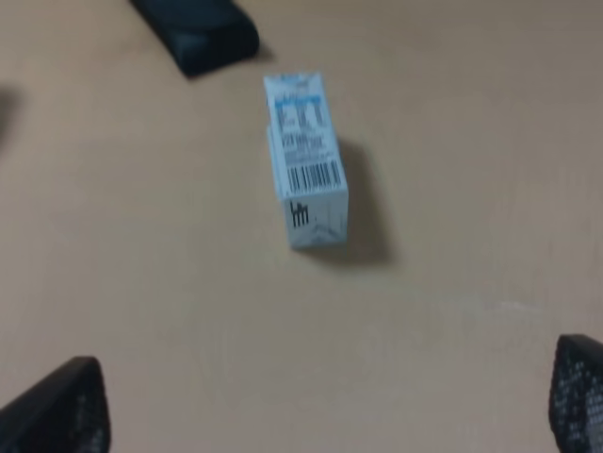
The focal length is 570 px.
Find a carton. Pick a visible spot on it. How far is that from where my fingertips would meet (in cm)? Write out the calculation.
Where the fingertips would meet: at (321, 376), depth ≈ 12.0 cm
Carton: at (307, 160), depth ≈ 37.0 cm
Forward = object depth − fingertip depth = 37.0 − 12.0 = 25.0 cm
Right of the fingertips ≈ 0.1 cm
Down from the fingertips ≈ -7.6 cm
Total distance = √(forward² + right² + down²) = √(25.0² + 0.1² + (-7.6)²) = 26.1 cm
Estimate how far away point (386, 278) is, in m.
0.396
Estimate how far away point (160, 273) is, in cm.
40.4
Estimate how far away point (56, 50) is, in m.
0.531
